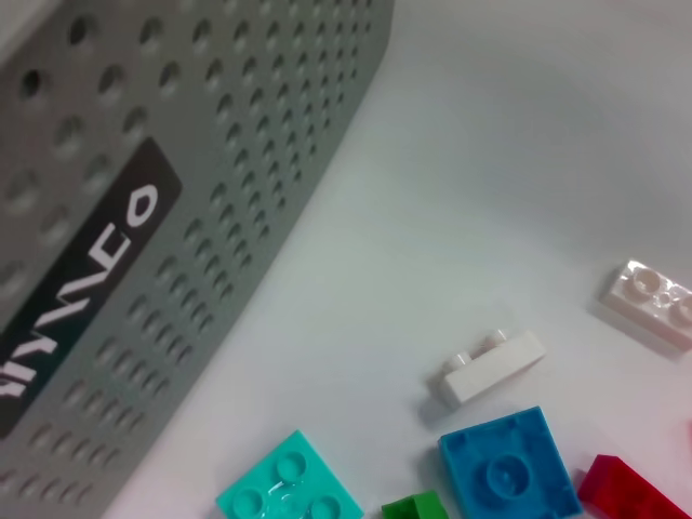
Estimate the distance that separates the teal block at 290,491 and the blue block at 505,476. Answer: Roughly 0.063 meters in a straight line.
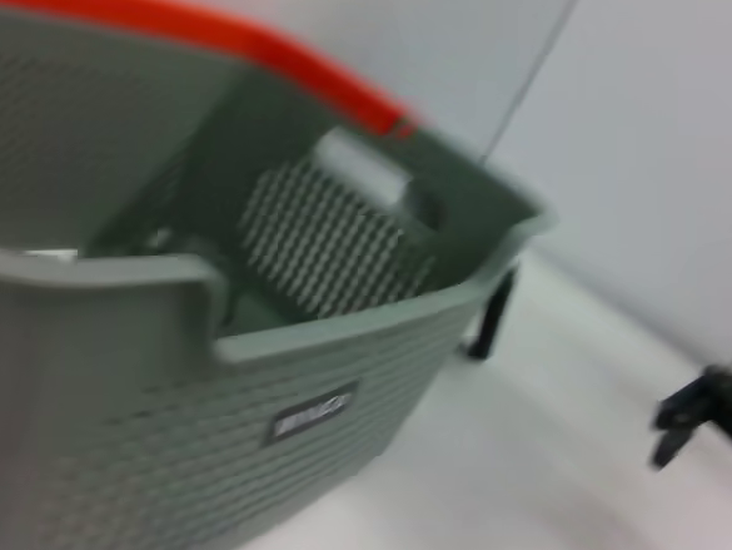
Estimate the distance that separates the spot at pixel 705,258 and the bin wall at 334,352. Answer: Roughly 0.728 meters in a straight line.
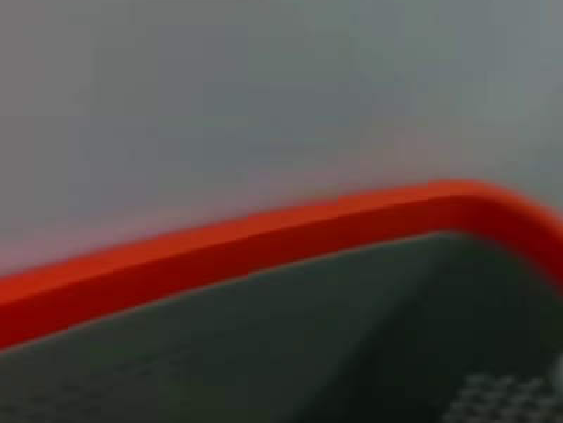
Estimate the distance that separates the spot at pixel 231,254 and the orange-rimmed grey container at 310,231. Answer: Roughly 0.033 meters in a straight line.
